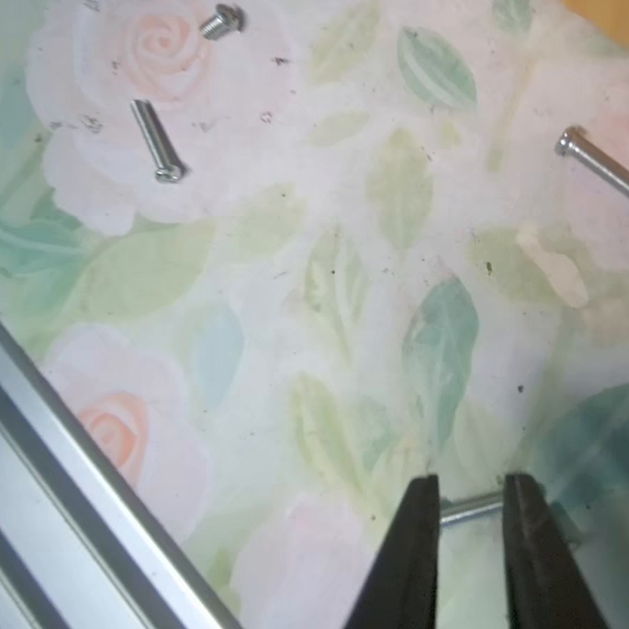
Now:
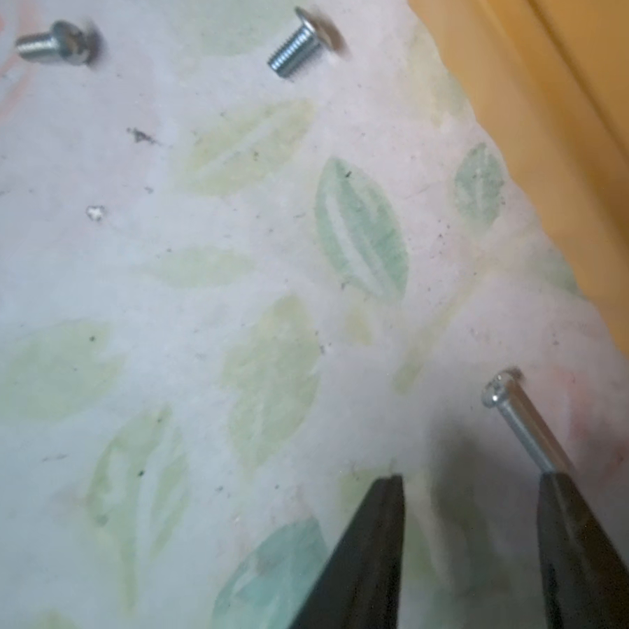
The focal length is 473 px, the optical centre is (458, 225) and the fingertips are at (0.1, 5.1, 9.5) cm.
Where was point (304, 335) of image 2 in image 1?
[414, 151]
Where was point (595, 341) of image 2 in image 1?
out of view
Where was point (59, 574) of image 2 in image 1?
[300, 348]
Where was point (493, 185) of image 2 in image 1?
[523, 1]
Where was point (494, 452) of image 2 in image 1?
[578, 194]
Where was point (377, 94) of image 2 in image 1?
out of view
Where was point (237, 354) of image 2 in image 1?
[373, 178]
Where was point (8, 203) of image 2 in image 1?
[217, 129]
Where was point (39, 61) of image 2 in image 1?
[214, 38]
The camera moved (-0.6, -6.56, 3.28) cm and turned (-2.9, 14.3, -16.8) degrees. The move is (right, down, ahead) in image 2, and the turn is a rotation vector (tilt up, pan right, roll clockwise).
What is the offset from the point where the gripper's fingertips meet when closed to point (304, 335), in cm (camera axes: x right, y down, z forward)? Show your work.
In image 1: (414, 151)
Lens distortion: small
Without the rotation = (414, 151) rotated by (2.9, -14.3, 16.8) degrees = (319, 94)
Parallax in y = 94 - 335 = -241 px
Pixels from centre = 94 - 225 = -131 px
Depth = (focal length * move down - pixels from centre * move ahead) / parallax = (473 * (-6.56) - (-131) * 3.28) / (-241) = (-3102.88 - (-429.68)) / (-241) = -2673.2 / (-241) = 11.1 cm
Right of the camera ~ -3.6 cm
Down from the camera ~ 2.4 cm
Offset = (right, down, depth) - fingertips = (-3.6, 2.4, 11.1) - (0.1, 5.1, 9.5) = (-3.7, -2.7, 1.6) cm
Is that point where the fingertips would close? no
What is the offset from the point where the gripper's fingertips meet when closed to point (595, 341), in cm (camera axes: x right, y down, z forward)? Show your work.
In image 1: out of view, so can't triangulate
Depth ~ 12.9 cm
Right of the camera ~ 3.7 cm
Down from the camera ~ 3.0 cm
Offset = (right, down, depth) - fingertips = (3.7, 3.0, 12.9) - (0.1, 5.1, 9.5) = (3.6, -2.1, 3.4) cm
Is that point where the fingertips would close? no
